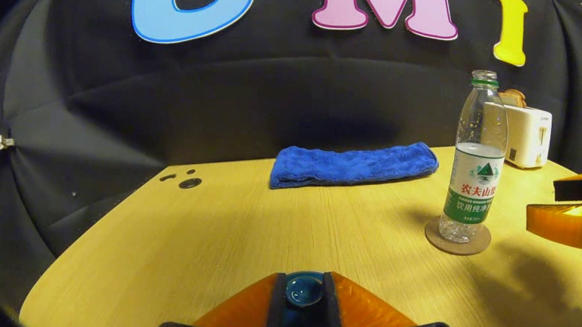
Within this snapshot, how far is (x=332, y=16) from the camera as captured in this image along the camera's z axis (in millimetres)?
393

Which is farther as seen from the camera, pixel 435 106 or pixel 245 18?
pixel 435 106

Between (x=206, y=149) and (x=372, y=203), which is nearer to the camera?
(x=372, y=203)

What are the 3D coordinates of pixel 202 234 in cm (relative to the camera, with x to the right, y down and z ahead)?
(-12.6, 11.3, 30.4)

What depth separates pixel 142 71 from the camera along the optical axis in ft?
1.440

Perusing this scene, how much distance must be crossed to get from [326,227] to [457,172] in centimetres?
18.4

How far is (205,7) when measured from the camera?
14.46 inches

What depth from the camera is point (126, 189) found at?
0.594 m

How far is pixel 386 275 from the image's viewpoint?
20.0cm

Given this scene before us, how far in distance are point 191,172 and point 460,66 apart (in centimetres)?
74.1

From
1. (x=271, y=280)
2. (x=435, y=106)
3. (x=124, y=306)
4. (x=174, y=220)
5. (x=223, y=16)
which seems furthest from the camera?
(x=435, y=106)

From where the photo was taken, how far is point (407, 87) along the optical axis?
476 mm

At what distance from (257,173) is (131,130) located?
1.222ft

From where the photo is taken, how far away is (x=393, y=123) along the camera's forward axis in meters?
0.527

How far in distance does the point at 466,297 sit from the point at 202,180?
0.523 meters

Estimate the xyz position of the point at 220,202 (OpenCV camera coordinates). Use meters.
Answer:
(-0.125, 0.077, 0.399)

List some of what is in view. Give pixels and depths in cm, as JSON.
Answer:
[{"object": "pale wooden worktop", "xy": [210, 244], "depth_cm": 28.2}, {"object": "teacup lid", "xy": [304, 289], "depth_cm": 12.2}]

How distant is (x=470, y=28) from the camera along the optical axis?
1.209ft
